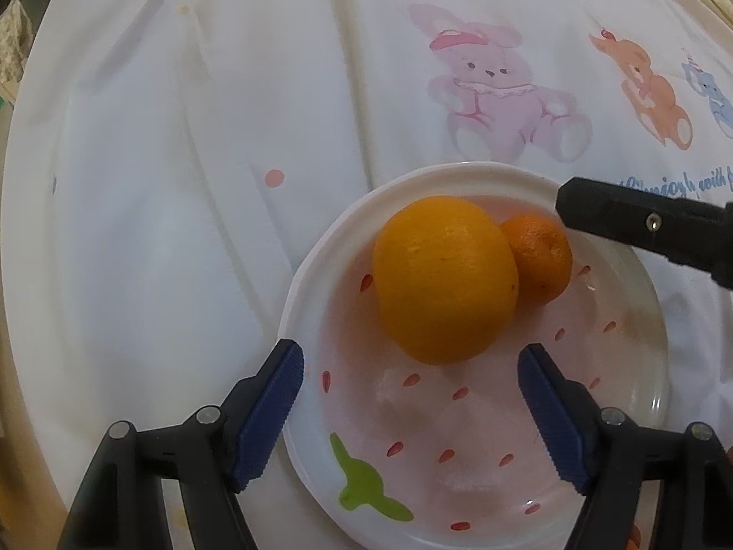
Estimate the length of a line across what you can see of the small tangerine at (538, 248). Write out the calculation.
Real span ~ 4.1 cm
Opposite edges: (529, 214), (552, 300)
Span in the image = sqrt((552 - 529)**2 + (300 - 214)**2) = 89 px
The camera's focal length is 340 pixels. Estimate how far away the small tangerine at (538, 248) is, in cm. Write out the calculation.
Depth = focal length * real span / span in the image = 340 * 4.1 / 89 = 15.7 cm
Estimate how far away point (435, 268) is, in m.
0.108
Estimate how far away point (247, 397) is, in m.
0.081
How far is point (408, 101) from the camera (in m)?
0.185
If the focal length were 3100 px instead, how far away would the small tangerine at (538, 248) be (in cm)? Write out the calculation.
Depth = focal length * real span / span in the image = 3100 * 4.1 / 89 = 142.8 cm
